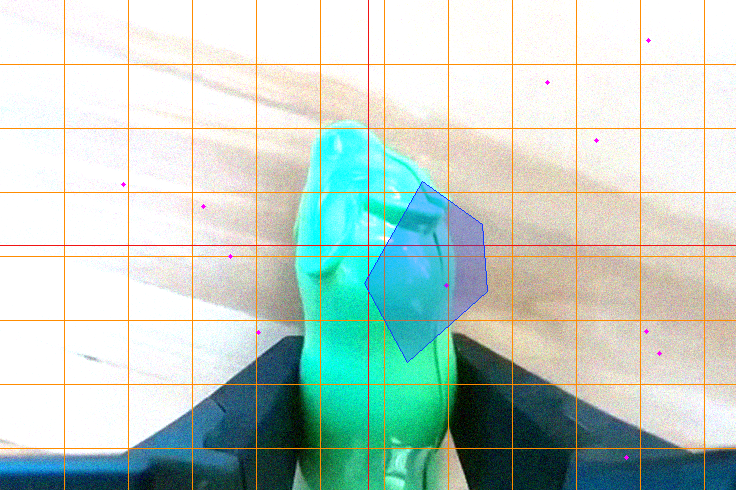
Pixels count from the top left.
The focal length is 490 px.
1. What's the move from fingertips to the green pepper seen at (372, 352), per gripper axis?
Left 4 mm, up 16 mm, back 26 mm
